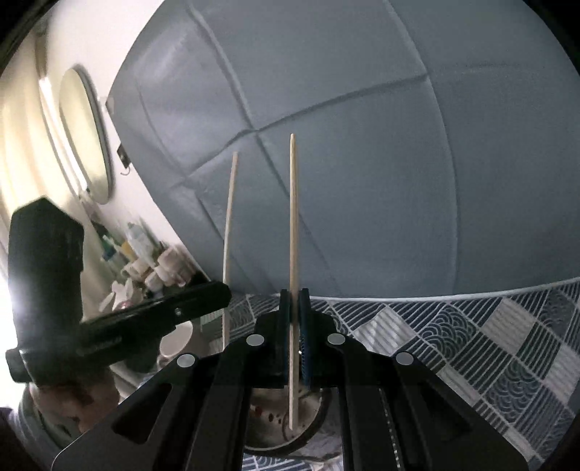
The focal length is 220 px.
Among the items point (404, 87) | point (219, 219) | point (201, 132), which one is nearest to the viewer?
point (404, 87)

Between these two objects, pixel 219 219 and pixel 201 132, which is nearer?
pixel 201 132

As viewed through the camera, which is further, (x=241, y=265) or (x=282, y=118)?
(x=241, y=265)

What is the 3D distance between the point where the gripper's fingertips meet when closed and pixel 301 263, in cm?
25.2

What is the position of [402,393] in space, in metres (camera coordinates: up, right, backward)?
(-0.049, 0.037, -0.053)

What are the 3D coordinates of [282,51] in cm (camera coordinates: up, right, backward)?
(20.3, -0.7, -17.5)

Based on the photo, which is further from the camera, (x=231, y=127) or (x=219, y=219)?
(x=219, y=219)

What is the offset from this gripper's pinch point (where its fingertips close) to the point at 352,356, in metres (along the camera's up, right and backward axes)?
(-0.004, 0.021, 0.060)

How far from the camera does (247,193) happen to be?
1.083 feet

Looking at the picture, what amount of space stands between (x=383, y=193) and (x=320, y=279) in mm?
201

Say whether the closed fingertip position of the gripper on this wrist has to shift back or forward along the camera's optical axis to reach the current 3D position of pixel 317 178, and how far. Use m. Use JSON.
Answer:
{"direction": "forward", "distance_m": 0.133}

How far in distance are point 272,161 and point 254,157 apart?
0.093ft

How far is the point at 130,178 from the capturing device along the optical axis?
1.587ft

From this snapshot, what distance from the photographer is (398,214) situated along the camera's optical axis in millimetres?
243

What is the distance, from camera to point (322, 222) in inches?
11.96

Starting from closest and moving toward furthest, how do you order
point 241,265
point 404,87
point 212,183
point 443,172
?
point 404,87, point 443,172, point 212,183, point 241,265

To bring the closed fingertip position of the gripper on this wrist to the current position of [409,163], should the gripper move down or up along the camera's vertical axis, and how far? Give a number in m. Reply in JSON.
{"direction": "up", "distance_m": 0.117}

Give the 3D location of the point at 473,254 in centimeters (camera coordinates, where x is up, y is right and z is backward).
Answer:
(-1.8, 24.5, -22.0)

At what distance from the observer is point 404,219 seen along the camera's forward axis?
243 millimetres

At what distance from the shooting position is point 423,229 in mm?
238

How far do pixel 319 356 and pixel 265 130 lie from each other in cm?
25.1

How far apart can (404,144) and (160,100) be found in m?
0.381

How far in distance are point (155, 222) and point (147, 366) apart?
400mm

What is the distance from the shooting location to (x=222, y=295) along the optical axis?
0.151 meters

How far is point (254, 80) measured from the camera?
8.26 inches

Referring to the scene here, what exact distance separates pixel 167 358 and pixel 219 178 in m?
0.361

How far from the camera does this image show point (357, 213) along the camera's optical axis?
0.270m
